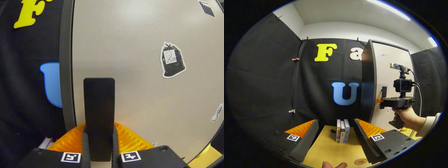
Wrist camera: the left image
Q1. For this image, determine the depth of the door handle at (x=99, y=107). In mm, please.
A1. I'd estimate 103 millimetres.

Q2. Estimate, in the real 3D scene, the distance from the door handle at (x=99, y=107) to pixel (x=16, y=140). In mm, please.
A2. Looks like 939 millimetres.

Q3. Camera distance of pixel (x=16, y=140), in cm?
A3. Close to 51.8 centimetres.

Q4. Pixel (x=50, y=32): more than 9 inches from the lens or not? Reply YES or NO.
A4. YES.

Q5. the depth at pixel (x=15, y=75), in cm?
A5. Looks like 49.5 centimetres.

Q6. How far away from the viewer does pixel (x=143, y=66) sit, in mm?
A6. It's about 138 millimetres away.

